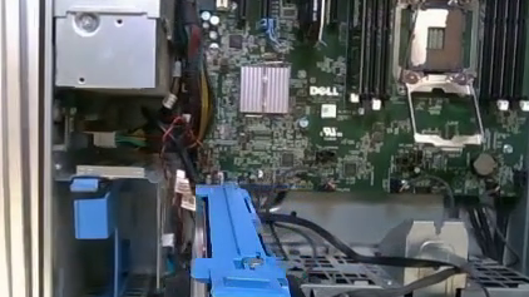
Query: To grasp the square silver chip near (263, 84), what opening width is needed? No need to be exact.
Result: 4 centimetres
Query: what depth is the square silver chip near (263, 84) at
No need to be exact.
Result: 45 centimetres
